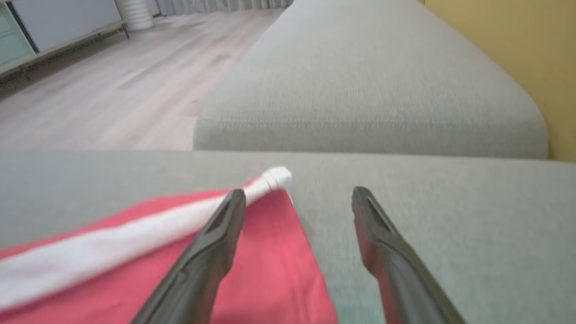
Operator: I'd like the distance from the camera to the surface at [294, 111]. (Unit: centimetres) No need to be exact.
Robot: 41 centimetres.
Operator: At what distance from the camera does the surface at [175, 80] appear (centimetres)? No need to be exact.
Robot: 156 centimetres.
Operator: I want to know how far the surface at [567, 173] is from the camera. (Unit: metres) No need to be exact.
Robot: 0.22 metres.
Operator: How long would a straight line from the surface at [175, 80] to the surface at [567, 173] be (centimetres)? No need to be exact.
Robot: 168 centimetres.
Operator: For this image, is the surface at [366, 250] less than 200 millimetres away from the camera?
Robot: Yes.
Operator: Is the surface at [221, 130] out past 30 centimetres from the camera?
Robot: Yes.
